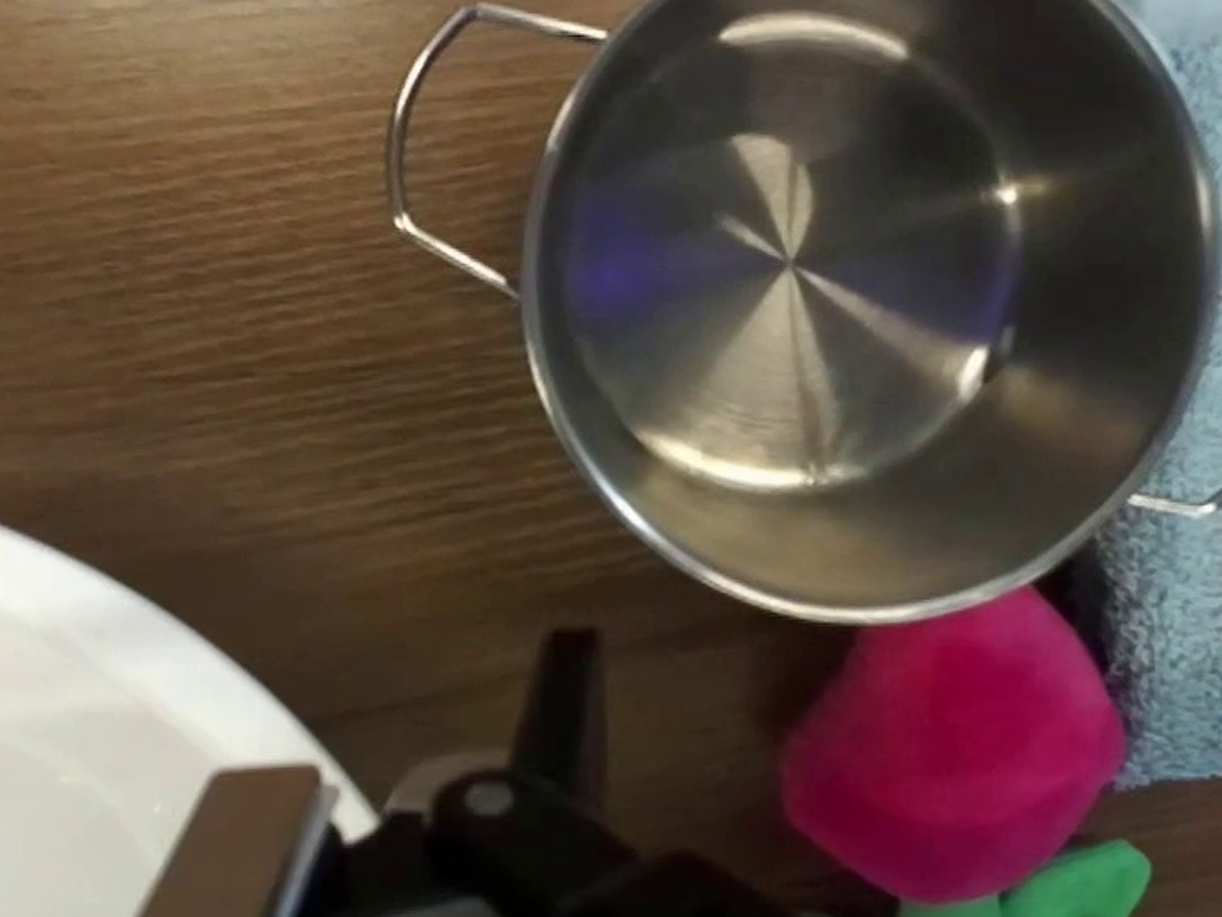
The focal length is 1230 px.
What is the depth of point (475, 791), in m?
0.115
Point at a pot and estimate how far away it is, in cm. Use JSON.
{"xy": [830, 259], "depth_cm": 22.8}
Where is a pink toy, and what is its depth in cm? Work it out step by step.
Pixel: (962, 744)
Edges: (862, 879), (1054, 610)
Apparent size = sqrt((1054 - 862)**2 + (879 - 610)**2) = 330 px
Physical size ~ 6.2 cm
Depth = focal length * physical size / apparent size = 1230 * 6.2 / 330 = 23.1 cm
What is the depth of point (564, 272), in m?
0.209
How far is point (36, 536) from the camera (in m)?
0.235
